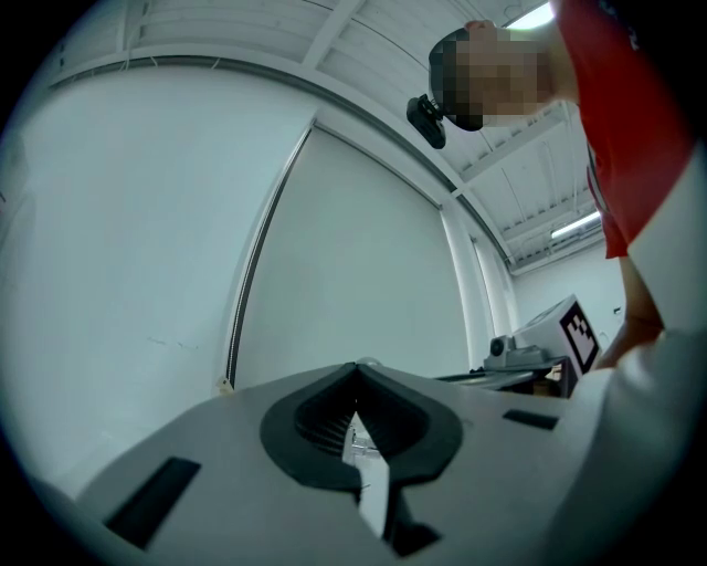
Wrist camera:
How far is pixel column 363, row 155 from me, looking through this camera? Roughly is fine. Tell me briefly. The camera is separated from pixel column 363, row 155 by 117 centimetres.
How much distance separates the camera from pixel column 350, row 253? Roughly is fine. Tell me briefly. The depth of pixel column 350, row 253 is 74 centimetres.
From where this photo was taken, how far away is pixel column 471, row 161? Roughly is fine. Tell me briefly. Measured from the camera, pixel column 471, row 161 is 144 centimetres away.
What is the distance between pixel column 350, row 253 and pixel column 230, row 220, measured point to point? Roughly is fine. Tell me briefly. The estimated distance from pixel column 230, row 220 to pixel column 350, row 253 is 49 centimetres.
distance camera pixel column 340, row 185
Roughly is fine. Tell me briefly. The range from the camera to pixel column 340, row 185 is 87 centimetres.
